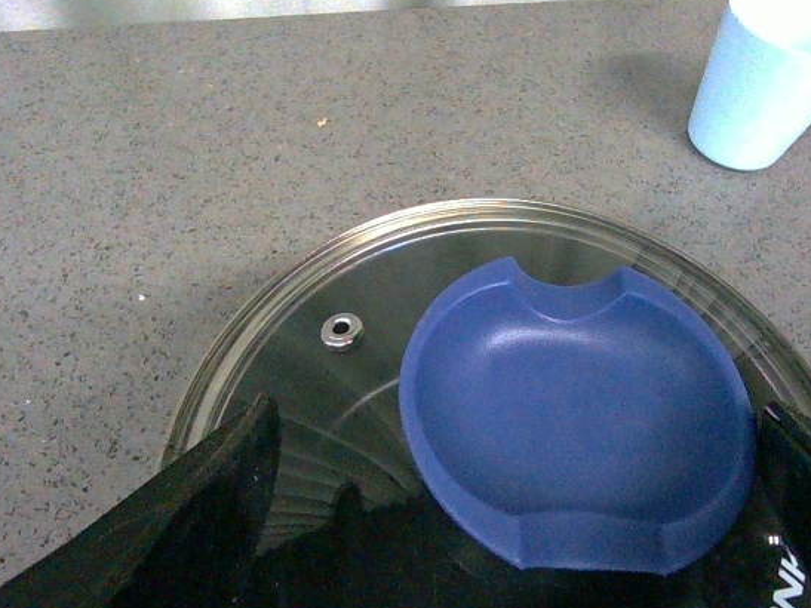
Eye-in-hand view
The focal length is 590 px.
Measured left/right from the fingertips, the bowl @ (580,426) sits 1.2 cm to the right.
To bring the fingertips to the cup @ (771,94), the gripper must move 15.3 cm to the right, 0.8 cm up and 23.5 cm forward.
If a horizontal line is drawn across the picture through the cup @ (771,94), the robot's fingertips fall below it.
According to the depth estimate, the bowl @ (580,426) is 10.3 cm from the camera.
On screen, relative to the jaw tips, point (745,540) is lower.
